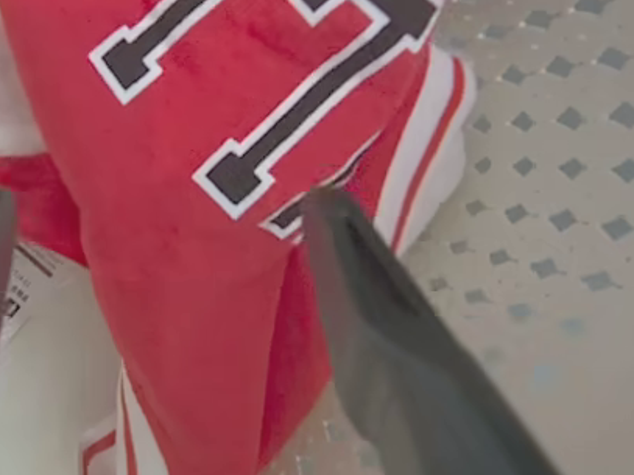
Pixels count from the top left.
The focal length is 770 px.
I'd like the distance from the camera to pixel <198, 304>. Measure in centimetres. 15.8 cm
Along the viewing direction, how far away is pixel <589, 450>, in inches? 6.3 in
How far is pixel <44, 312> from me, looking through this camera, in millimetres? 228 mm
